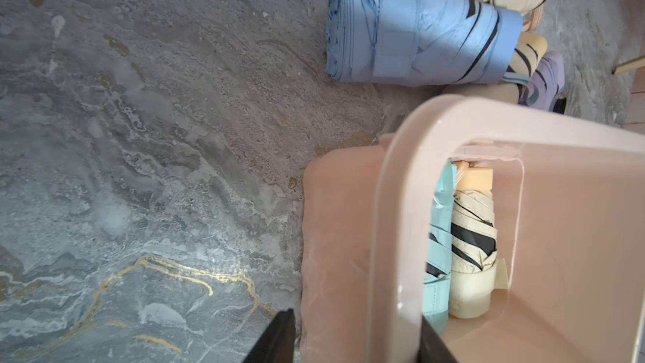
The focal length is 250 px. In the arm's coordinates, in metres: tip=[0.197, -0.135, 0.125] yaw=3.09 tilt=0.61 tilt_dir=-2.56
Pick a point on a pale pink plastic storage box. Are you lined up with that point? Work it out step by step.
Pale pink plastic storage box: at (567, 328)
Going straight down, the gripper lands at: (346, 318)
Error right in the picture ≈ 0.251 m
Error up in the picture ≈ -0.103 m
Picture right, in the arm's axes = (cos(yaw), sin(yaw)) = (cos(3.09), sin(3.09)) = (-0.999, 0.052)
Picture up, in the arm's axes = (-sin(yaw), cos(yaw)) = (-0.052, -0.999)
Move = error right × picture right + error up × picture up = 0.251 × (-0.999, 0.052) + (-0.103) × (-0.052, -0.999) = (-0.245, 0.116) m
New position = tip + move = (0.197, -0.135) + (-0.245, 0.116) = (-0.048, -0.019) m
Distance to move = √((-0.245)² + 0.116²) = 0.271 m
Lined up (within 0.02 m)? 0.271 ≥ 0.02, so no
